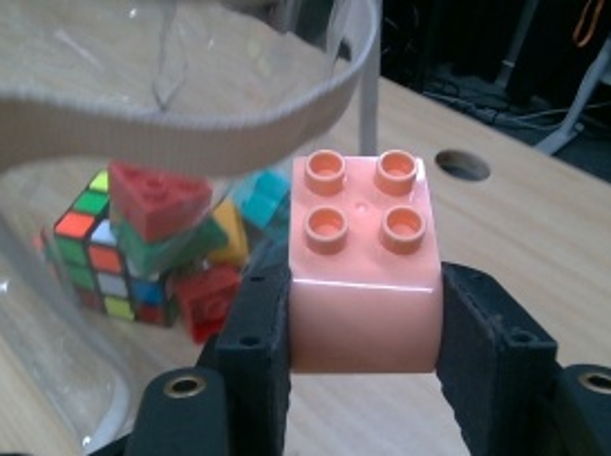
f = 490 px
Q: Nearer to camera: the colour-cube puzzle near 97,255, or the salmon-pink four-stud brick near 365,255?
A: The salmon-pink four-stud brick
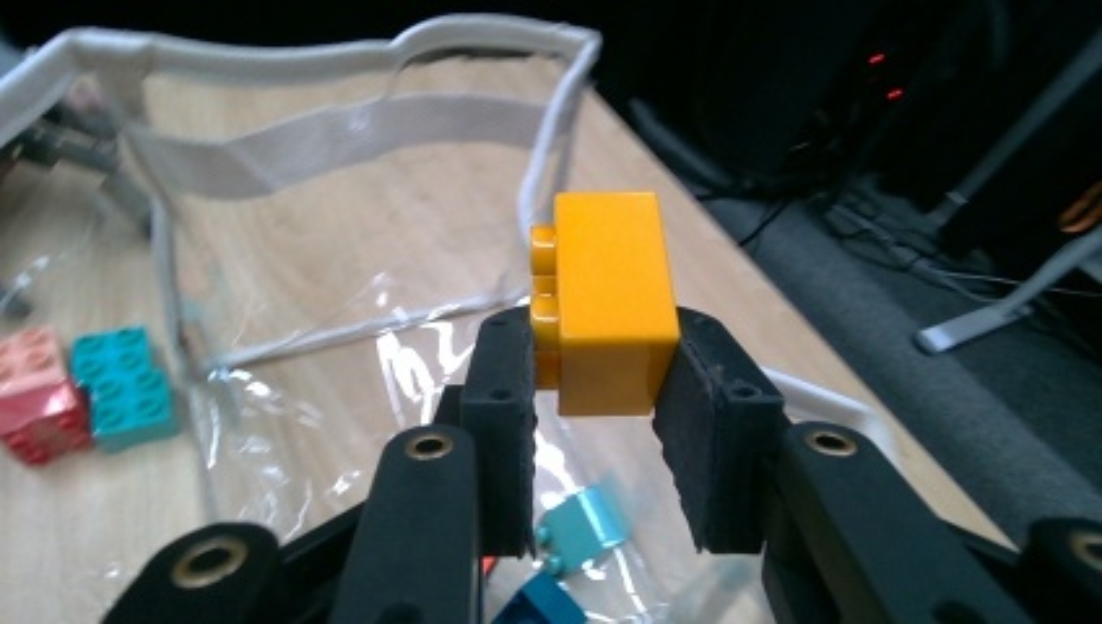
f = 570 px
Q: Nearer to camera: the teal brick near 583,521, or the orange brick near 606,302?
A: The orange brick
